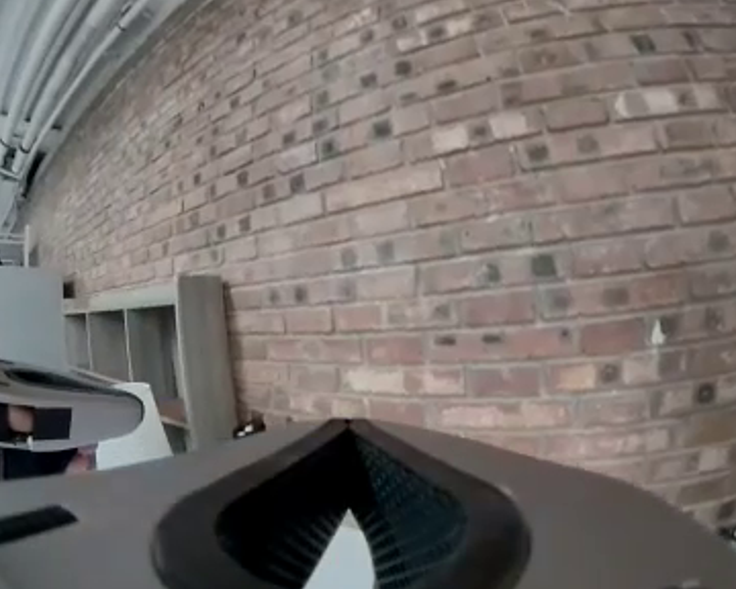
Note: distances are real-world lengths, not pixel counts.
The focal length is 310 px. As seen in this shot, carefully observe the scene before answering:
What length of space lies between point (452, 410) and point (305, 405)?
11.82 inches

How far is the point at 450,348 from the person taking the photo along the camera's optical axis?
0.506 metres

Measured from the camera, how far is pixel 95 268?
42.41 inches

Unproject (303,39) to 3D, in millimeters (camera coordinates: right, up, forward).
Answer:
(-150, 614, 598)

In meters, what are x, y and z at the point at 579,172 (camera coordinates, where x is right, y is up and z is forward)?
(0.332, 0.183, 0.411)

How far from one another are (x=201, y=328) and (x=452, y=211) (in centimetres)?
56.6

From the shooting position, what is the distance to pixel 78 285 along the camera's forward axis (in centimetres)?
118.2

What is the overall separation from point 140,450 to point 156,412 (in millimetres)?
81

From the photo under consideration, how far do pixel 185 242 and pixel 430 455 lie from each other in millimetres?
899

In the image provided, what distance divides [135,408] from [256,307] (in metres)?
0.517

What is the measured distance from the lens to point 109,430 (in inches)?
5.89

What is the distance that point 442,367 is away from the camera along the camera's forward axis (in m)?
0.512

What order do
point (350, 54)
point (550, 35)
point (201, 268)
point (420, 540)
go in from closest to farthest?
point (420, 540), point (550, 35), point (350, 54), point (201, 268)

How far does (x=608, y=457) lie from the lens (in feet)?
1.325

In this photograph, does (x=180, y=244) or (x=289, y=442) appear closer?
(x=289, y=442)

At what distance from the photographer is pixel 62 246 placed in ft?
4.331

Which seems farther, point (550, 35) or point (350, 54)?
point (350, 54)

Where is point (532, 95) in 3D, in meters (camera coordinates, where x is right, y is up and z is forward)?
(0.280, 0.327, 0.426)

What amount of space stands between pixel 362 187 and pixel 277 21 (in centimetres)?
58.1

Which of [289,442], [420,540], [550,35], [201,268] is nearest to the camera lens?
[420,540]

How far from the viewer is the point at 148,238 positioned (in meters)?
0.869

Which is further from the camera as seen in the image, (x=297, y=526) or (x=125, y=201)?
(x=125, y=201)

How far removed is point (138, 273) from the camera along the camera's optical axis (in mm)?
900
